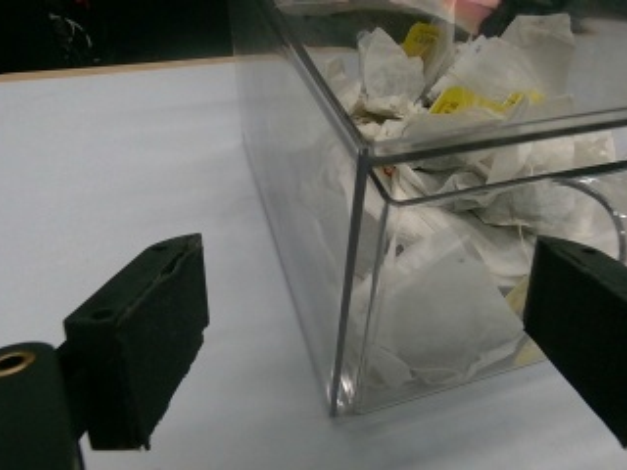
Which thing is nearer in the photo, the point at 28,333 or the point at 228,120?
the point at 28,333

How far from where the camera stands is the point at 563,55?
204 millimetres

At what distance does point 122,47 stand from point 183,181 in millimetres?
1723

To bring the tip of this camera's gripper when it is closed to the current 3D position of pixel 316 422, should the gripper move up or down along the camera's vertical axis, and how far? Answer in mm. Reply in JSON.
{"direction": "down", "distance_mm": 60}

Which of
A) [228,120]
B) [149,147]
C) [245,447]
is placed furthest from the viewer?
[228,120]

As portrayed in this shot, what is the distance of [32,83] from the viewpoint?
330 mm

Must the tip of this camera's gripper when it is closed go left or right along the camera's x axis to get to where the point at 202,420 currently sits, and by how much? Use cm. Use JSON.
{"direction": "left", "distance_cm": 5.2}

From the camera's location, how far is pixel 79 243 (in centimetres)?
21.2

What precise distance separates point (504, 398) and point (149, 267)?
0.14 meters

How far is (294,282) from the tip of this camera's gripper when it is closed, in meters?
0.07

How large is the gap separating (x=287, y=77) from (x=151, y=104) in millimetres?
235

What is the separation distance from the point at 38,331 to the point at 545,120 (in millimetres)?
195

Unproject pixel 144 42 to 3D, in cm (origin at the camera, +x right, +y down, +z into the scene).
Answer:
(-64.6, -73.7, 163.3)

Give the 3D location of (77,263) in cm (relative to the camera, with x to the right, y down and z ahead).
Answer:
(-11.1, 1.3, 20.3)

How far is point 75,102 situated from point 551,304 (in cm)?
33.2

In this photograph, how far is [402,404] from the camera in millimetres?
157

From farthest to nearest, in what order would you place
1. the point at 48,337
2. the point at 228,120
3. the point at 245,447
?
the point at 228,120
the point at 48,337
the point at 245,447

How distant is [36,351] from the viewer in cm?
6.3

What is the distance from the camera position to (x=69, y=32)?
4.637 feet

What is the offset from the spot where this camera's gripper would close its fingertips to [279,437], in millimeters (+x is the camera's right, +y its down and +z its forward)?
(-25, 63, 35)

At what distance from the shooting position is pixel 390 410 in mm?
156

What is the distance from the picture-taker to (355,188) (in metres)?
0.08

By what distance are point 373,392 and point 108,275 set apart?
0.435 feet

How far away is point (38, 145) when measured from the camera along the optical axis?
270mm

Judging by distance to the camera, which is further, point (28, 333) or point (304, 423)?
point (28, 333)

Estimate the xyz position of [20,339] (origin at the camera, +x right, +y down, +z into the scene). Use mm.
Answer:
(-118, 42, 174)

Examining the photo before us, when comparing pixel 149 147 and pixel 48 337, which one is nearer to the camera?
pixel 48 337
